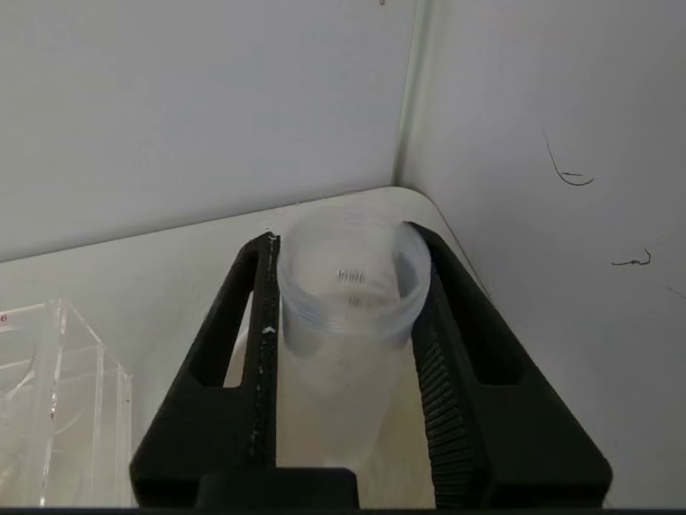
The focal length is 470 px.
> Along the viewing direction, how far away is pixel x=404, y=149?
Approximately 31.4 cm.
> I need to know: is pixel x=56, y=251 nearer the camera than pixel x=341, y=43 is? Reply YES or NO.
NO.
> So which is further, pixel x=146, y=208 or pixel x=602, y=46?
Pixel x=146, y=208.
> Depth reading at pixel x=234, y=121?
Approximately 25.8 cm.
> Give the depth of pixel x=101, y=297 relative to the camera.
Approximately 26.0 cm.
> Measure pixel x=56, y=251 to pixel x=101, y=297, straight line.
Approximately 5.6 cm.
